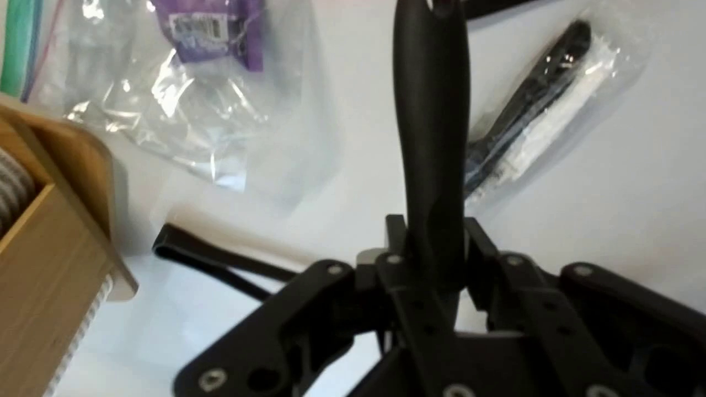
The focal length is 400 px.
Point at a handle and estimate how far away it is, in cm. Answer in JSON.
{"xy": [430, 51], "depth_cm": 12.1}
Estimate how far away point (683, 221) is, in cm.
33.9
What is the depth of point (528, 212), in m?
0.338
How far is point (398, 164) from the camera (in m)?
0.299
